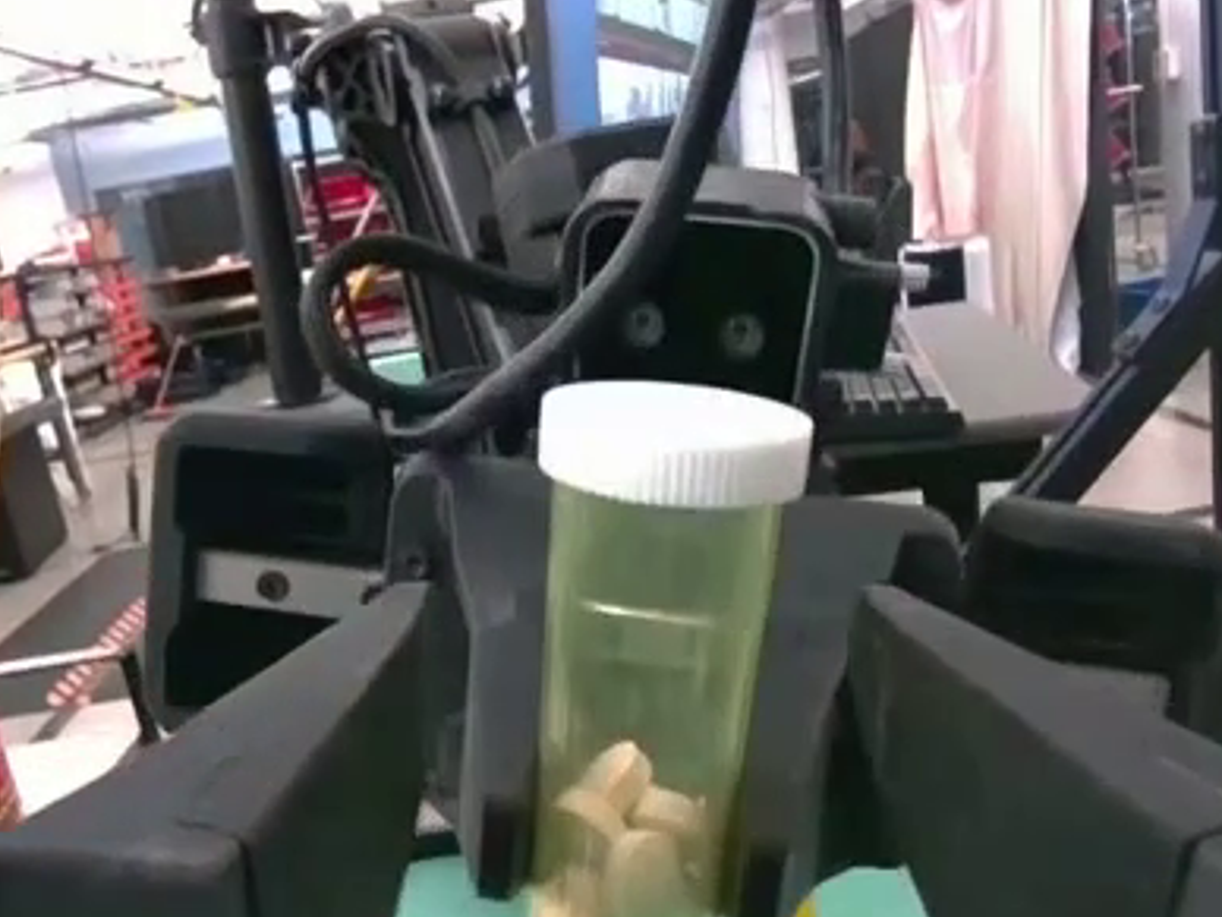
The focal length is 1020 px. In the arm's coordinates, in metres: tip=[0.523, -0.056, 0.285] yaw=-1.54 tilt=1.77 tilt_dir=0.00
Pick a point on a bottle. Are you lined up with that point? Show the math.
Bottle: at (647, 697)
Where the gripper would land if it went straight down: (648, 628)
Offset right in the picture ≈ -0.002 m
Offset up in the picture ≈ -0.008 m
Picture right, in the arm's axes = (cos(yaw), sin(yaw)) = (cos(-1.54), sin(-1.54)) = (0.031, -1.000)
Picture up, in the arm's axes = (-sin(yaw), cos(yaw)) = (1.000, 0.031)
Move = offset right * picture right + offset up * picture up = -0.002 * (0.031, -1.000) + (-0.008) * (1.000, 0.031) = (-0.008, 0.002) m
Target = tip + move = (0.523, -0.056) + (-0.008, 0.002) = (0.515, -0.054) m
Distance to move = sqrt((-0.008)^2 + 0.002^2) = 0.008 m
Lined up (within 0.02 m)? 0.008 < 0.02, so yes
